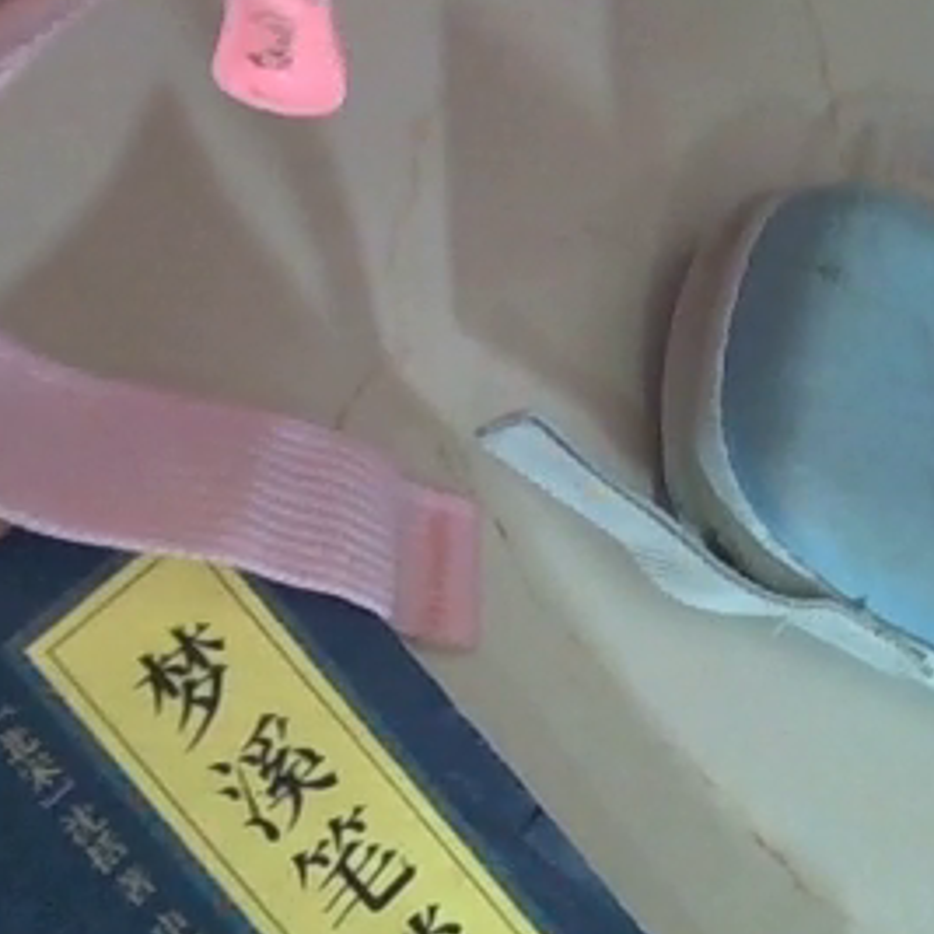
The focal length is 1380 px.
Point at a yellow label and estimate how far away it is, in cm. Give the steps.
Pixel: (306, 834)
Opposite edges: (225, 895), (390, 754)
Apparent span = √((390 − 225)² + (895 − 754)²) = 217 px
Actual span ≈ 3.1 cm
Depth = focal length × actual span ÷ apparent span = 1380 × 3.1 ÷ 217 = 19.7 cm
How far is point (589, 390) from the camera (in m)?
0.258
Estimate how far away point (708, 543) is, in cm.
23.8
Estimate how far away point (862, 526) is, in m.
0.230
